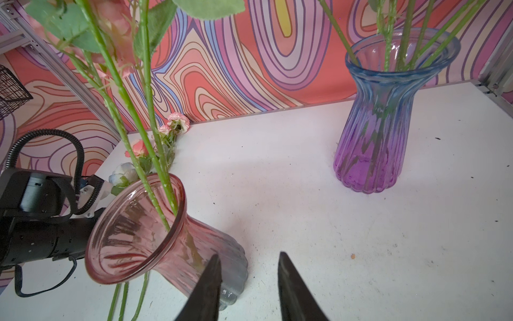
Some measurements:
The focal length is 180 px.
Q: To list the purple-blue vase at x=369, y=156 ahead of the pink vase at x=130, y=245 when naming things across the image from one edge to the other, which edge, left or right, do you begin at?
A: Right
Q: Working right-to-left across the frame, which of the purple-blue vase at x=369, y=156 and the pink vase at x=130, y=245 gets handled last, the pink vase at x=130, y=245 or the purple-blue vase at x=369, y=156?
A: The pink vase
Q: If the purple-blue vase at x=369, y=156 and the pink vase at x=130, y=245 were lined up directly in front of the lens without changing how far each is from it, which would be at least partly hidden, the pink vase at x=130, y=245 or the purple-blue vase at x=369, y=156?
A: The purple-blue vase
